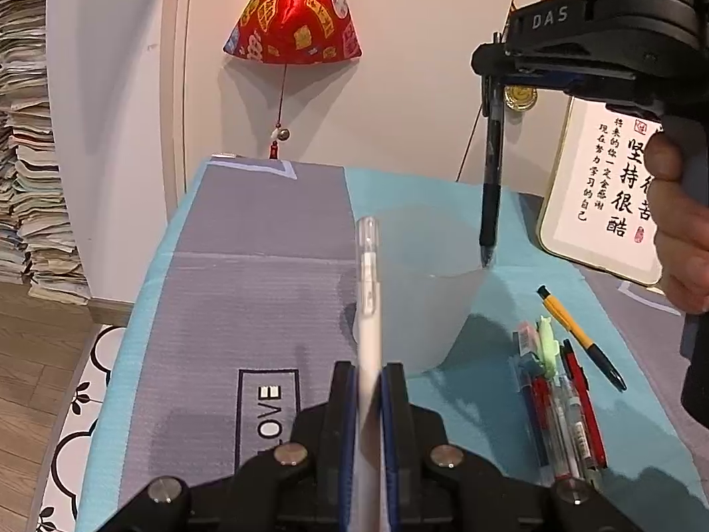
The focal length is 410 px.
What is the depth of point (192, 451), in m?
0.199
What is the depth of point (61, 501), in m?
0.499
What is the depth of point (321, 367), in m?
0.268
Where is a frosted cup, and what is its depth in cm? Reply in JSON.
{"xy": [413, 329], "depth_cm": 24.3}
